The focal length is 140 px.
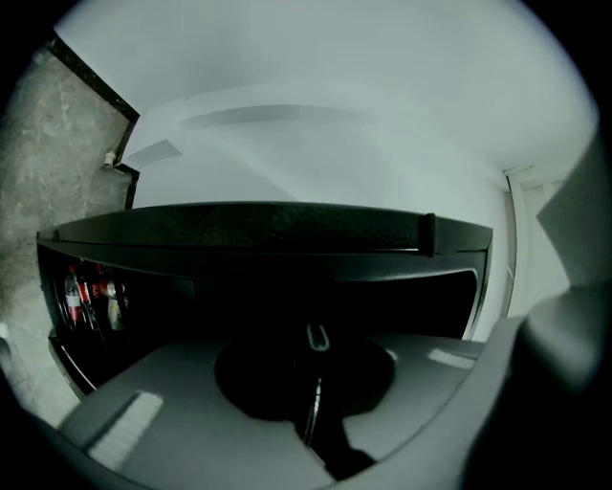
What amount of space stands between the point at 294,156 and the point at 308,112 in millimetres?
210

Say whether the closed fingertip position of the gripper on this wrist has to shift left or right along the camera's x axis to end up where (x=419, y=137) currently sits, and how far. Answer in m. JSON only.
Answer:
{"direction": "right", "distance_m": 0.536}

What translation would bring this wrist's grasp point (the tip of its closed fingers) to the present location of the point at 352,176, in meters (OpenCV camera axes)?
(0.160, -0.291, 0.361)

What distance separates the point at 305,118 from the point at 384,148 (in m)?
0.334

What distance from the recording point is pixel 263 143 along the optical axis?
44.0cm

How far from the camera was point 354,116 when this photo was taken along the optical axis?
0.453 meters

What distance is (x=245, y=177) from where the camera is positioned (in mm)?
434

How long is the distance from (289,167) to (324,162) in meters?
0.126

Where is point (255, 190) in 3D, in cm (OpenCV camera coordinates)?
(-15.9, -17.1, 43.8)

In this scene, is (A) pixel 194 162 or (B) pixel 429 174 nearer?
(A) pixel 194 162

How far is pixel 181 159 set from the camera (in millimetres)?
408

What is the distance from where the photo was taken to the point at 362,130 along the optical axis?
463mm

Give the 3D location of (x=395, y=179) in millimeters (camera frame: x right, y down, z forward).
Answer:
(356, -253, 487)

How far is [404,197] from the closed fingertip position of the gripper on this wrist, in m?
0.596

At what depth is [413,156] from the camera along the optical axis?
489mm

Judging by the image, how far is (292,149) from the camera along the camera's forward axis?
0.451 metres

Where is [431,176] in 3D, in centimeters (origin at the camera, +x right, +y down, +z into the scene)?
(58.5, -31.0, 50.3)

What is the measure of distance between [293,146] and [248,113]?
0.789ft

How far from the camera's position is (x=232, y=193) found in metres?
0.431

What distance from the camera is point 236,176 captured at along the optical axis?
43.1 cm

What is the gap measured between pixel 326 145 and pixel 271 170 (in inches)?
8.68

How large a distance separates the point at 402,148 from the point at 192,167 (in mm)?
839
